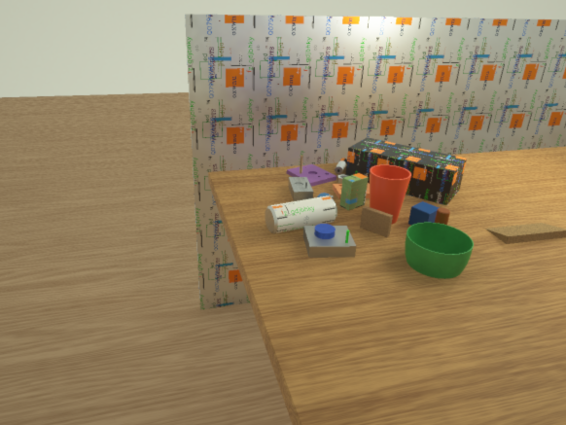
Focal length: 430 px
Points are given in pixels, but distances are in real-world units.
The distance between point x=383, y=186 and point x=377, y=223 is 7.1 cm.
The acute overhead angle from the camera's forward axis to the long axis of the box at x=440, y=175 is 57 deg.
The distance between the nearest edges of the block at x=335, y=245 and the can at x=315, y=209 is 1.0 cm.
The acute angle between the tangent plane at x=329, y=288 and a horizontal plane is 0 deg.
